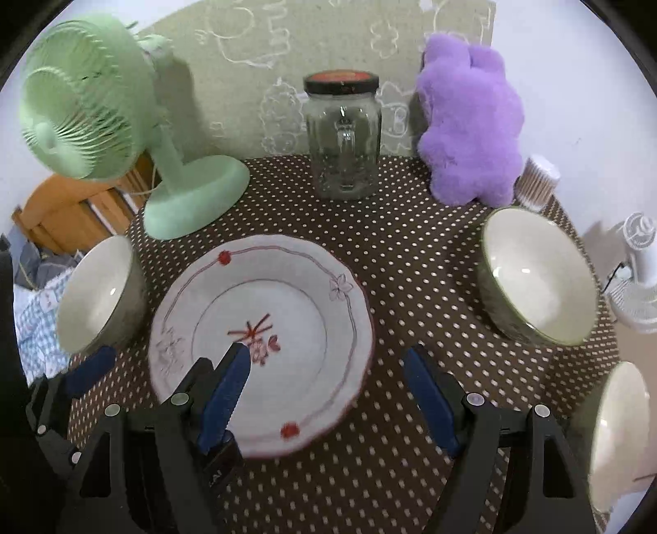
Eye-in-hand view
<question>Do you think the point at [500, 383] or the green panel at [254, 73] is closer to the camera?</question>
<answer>The nearer one is the point at [500, 383].</answer>
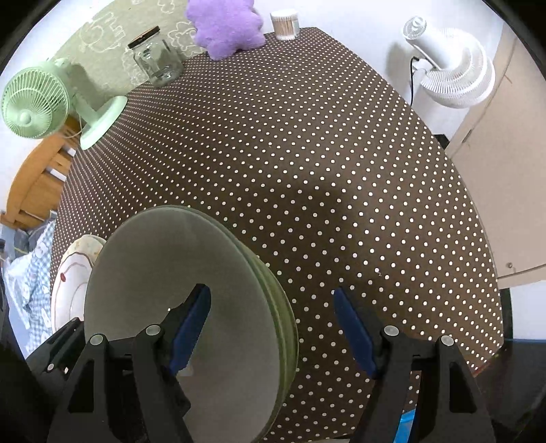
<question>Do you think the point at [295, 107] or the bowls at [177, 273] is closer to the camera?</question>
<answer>The nearer one is the bowls at [177, 273].</answer>
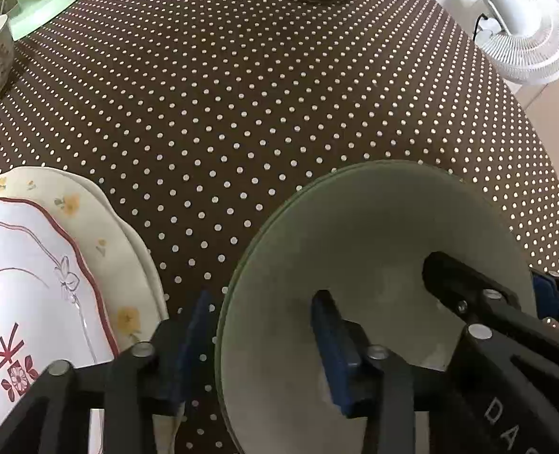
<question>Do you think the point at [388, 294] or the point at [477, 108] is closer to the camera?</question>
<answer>The nearer one is the point at [388, 294].</answer>
